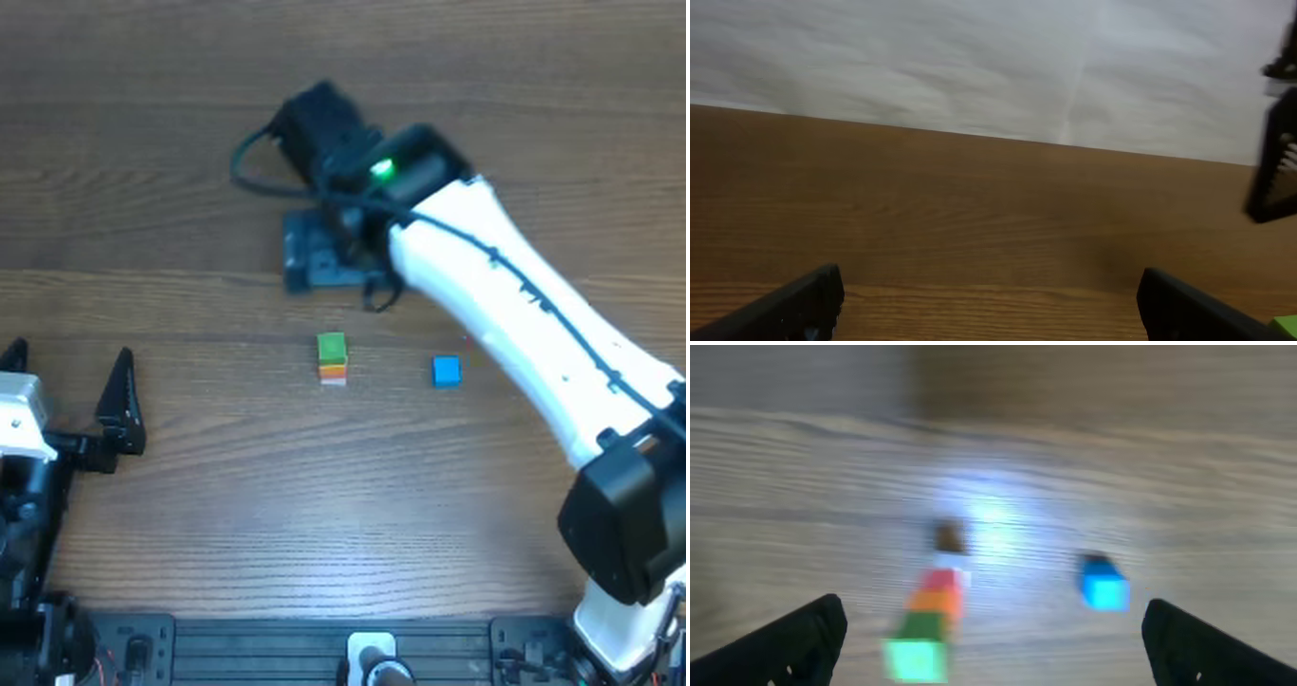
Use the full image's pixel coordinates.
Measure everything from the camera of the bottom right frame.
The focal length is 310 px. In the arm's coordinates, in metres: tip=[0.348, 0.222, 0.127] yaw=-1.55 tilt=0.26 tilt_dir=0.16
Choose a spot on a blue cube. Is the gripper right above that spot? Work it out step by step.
Blue cube: pixel (1105, 585)
Going straight down, the gripper lands at: (1001, 513)
Offset right in the picture ≈ 0.078 m
Offset up in the picture ≈ -0.047 m
Picture right, in the arm's axes = (cos(yaw), sin(yaw)) = (cos(-1.55), sin(-1.55)) = (0.021, -1.000)
Picture up, in the arm's axes = (-sin(yaw), cos(yaw)) = (1.000, 0.021)
Move = offset right × picture right + offset up × picture up = 0.078 × (0.021, -1.000) + (-0.047) × (1.000, 0.021) = (-0.045, -0.079) m
Goal = tip + move = (0.348, 0.222) + (-0.045, -0.079) = (0.303, 0.143) m
Length of the move = √((-0.045)² + (-0.079)²) = 0.091 m
Lined up (within 0.02 m)? 0.091 ≥ 0.02, so no
